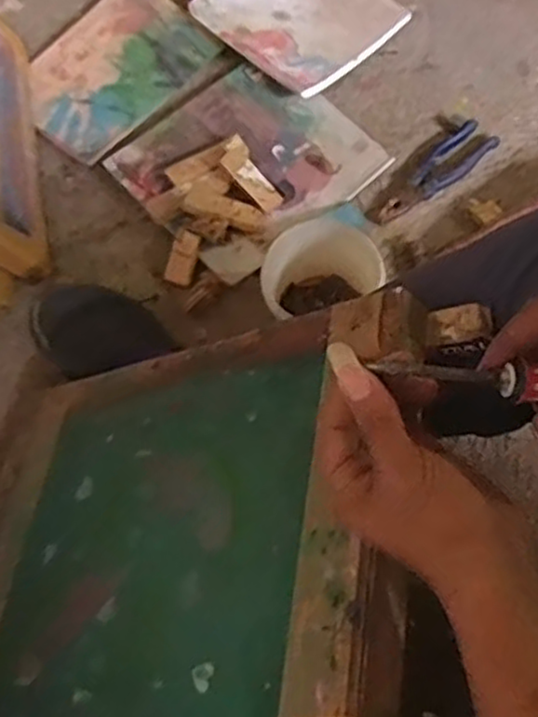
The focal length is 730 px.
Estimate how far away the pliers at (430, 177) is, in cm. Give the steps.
Opposite edges: (378, 223), (479, 126)
Real size across the view: about 18.0 cm
Size in the image = sqrt((479 - 378)^2 + (223 - 126)^2) = 140 px
Depth = focal length * real size / size in the image = 730 * 18.0 / 140 = 93.9 cm
